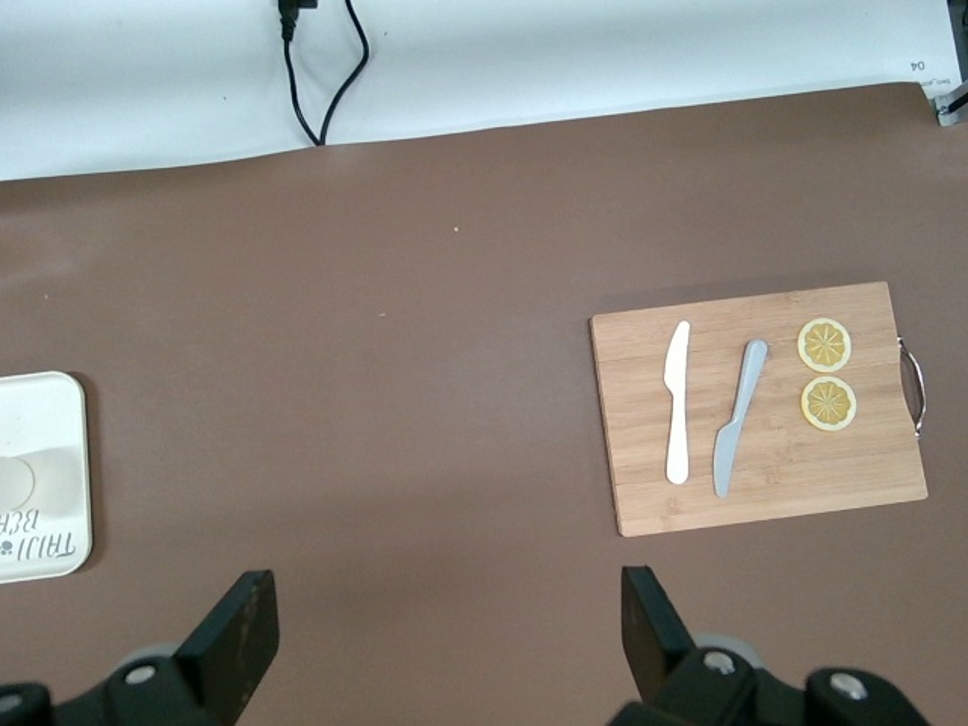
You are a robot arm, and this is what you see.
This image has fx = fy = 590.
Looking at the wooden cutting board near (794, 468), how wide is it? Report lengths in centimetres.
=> 32.3
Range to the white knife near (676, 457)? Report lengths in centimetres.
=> 61.7
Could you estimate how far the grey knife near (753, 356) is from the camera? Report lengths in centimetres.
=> 62.3
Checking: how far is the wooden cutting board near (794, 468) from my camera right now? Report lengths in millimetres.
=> 616
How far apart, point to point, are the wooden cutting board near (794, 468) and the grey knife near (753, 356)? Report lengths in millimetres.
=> 126
